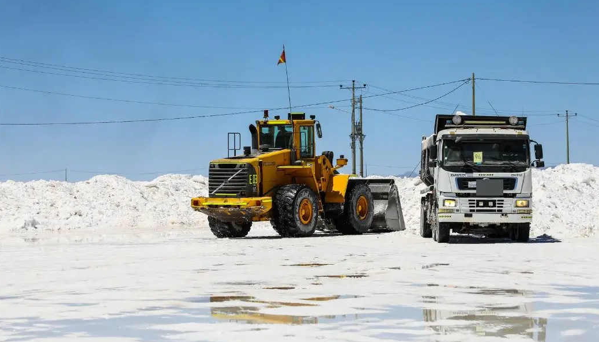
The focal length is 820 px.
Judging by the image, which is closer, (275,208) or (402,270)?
(402,270)

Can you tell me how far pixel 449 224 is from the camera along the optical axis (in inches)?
828

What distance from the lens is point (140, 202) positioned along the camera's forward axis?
4086 cm

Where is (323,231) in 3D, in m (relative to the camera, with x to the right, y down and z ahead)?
(0.86, 2.19, 29.64)

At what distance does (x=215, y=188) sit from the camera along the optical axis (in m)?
24.9

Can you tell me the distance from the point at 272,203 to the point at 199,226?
12.8 meters

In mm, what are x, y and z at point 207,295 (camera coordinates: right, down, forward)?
(-1175, 1597, 10545)

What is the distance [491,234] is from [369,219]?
6091 millimetres

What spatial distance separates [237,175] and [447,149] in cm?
682

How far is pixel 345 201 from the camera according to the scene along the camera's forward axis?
2747cm

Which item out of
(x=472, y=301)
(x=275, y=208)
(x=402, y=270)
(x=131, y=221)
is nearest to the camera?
(x=472, y=301)

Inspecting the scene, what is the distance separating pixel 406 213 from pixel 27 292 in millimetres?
21828

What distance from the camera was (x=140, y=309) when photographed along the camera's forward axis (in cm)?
930

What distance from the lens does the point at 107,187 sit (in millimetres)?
43382

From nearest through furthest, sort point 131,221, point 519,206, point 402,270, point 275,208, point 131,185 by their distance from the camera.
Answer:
point 402,270
point 519,206
point 275,208
point 131,221
point 131,185

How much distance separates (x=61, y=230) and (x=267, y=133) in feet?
38.1

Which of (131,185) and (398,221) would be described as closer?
(398,221)

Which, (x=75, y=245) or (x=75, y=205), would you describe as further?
(x=75, y=205)

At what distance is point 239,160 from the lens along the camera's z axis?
24676mm

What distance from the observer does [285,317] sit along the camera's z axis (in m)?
8.61

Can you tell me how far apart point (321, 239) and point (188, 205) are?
18.9 m

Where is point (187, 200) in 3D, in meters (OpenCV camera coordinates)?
(-6.00, 1.57, 43.97)

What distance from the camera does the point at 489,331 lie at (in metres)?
7.54
